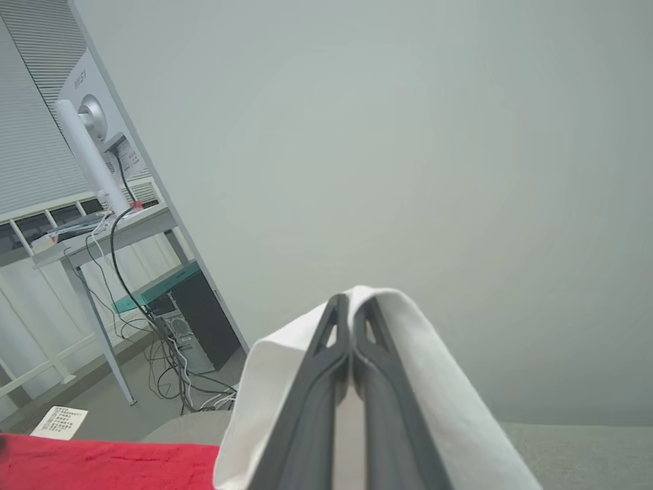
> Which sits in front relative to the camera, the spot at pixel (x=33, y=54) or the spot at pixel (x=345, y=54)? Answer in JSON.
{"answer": "spot at pixel (x=345, y=54)"}
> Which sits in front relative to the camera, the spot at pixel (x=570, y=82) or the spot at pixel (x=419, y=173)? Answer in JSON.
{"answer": "spot at pixel (x=570, y=82)"}
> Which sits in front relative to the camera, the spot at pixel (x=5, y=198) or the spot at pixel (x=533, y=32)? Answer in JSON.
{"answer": "spot at pixel (x=533, y=32)"}
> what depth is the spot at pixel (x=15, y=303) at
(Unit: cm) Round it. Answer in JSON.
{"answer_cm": 146}
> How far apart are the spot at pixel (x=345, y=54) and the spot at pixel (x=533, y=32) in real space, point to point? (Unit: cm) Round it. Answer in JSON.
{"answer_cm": 24}
